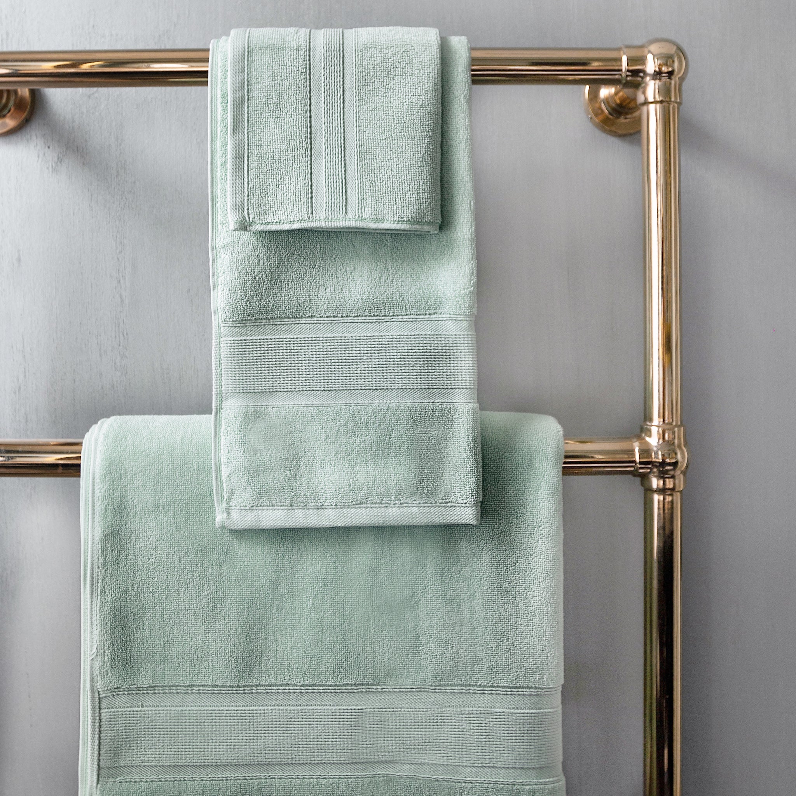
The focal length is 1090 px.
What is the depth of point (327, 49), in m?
0.748
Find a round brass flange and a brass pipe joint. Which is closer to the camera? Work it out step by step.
Round brass flange: at (613, 109), depth ≈ 89.6 cm
Brass pipe joint: at (638, 86), depth ≈ 79.9 cm
Comparison: 79.9 < 89.6
Closer: brass pipe joint
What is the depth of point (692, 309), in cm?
92.2
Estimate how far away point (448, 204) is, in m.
0.759
